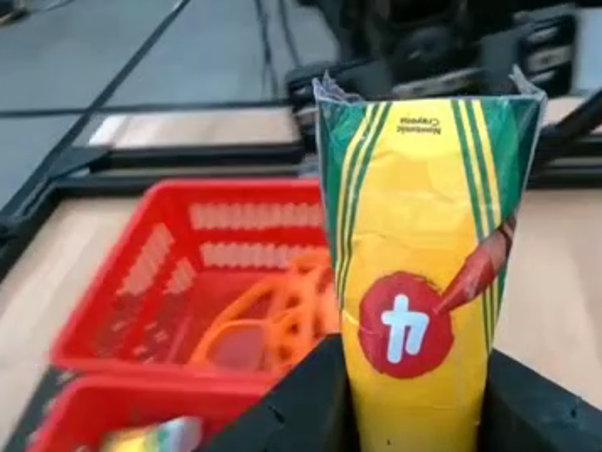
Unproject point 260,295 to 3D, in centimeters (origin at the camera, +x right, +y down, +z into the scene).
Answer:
(-2.0, 3.6, 28.1)

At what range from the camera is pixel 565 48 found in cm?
32.4

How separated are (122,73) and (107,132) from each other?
2.58 metres

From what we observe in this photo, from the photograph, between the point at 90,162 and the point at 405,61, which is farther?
the point at 90,162

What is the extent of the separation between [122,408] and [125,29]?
3.96 meters

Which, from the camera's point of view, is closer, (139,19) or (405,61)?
(405,61)

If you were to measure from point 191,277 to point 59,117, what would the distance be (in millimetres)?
2949

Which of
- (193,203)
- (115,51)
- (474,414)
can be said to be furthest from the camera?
(115,51)

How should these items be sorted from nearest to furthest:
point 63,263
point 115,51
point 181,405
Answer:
point 181,405
point 63,263
point 115,51

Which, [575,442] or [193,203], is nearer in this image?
[575,442]

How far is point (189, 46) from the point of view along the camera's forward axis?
3.39 meters

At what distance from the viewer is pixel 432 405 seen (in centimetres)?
7.7

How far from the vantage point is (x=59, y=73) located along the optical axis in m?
3.34

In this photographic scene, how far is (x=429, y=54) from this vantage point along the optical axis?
33.0cm

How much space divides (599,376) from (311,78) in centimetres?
29.0

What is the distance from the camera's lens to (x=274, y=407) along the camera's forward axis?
7.2 cm

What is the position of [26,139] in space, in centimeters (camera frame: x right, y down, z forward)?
(-132.8, -41.7, 279.9)

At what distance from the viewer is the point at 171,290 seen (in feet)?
0.93

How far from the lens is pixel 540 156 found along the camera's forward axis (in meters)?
0.53

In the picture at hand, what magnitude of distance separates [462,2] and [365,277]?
29.7cm

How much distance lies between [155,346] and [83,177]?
0.45m

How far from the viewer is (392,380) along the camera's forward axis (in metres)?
0.08

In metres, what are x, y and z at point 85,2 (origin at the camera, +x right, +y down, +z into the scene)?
(-1.608, -1.671, 4.335)
